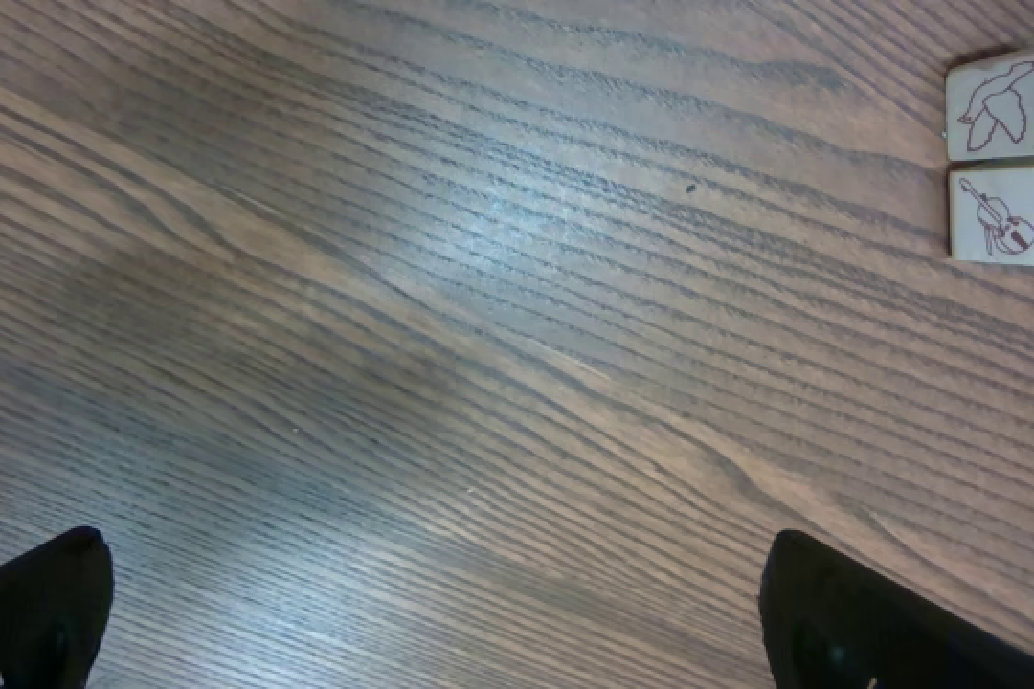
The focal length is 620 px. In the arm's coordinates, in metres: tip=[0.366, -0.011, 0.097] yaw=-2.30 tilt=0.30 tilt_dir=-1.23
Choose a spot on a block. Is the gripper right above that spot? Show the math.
Block: pixel (992, 192)
Where the gripper would land: (376, 388)
Gap right in the picture ≈ 0.192 m
Gap up in the picture ≈ 0.063 m
Picture right, in the arm's axes = (cos(yaw), sin(yaw)) = (cos(-2.30), sin(-2.30)) = (-0.666, -0.746)
Picture up, in the arm's axes = (-sin(yaw), cos(yaw)) = (0.746, -0.666)
Move = gap right × picture right + gap up × picture up = 0.192 × (-0.666, -0.746) + 0.063 × (0.746, -0.666) = (-0.081, -0.185) m
Goal = tip + move = (0.366, -0.011) + (-0.081, -0.185) = (0.285, -0.196) m
Distance to move = √((-0.081)² + (-0.185)²) = 0.202 m
Lined up (within 0.02 m)? 0.202 ≥ 0.02, so no
